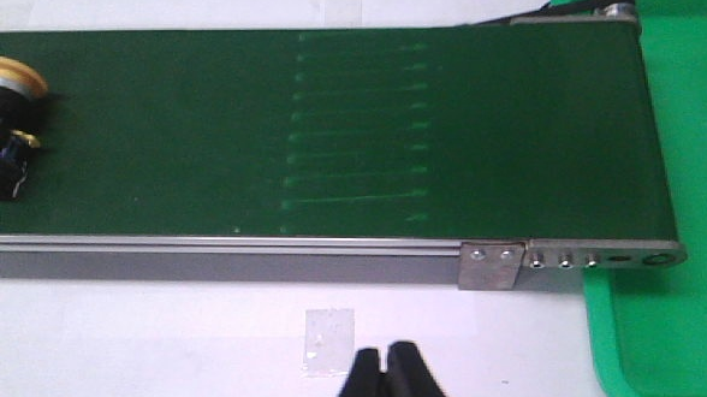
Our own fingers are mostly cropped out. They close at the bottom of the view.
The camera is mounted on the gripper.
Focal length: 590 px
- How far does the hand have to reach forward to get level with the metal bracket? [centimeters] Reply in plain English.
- Approximately 20 centimetres.
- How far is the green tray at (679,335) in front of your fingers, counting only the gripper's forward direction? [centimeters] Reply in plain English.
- About 21 centimetres.
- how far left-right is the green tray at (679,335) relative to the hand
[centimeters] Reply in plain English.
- 17 centimetres to the right, approximately.
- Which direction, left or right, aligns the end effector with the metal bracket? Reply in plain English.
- Hmm, right.
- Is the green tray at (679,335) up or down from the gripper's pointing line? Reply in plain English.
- The gripper should go down.
